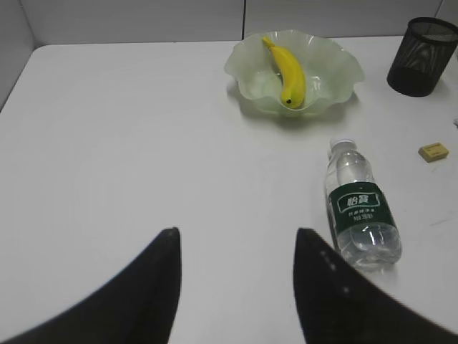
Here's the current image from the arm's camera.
Q: After turning the image 90 degrees clockwise, is the yellow eraser below or above the banana?
A: Below
Q: Turned a quarter turn counterclockwise, would the bottle near (368,239) sit above the banana in the picture?
A: Yes
Q: Trimming the picture strip by strip from its top, does the bottle near (368,239) survive longer than the yellow eraser?
A: Yes
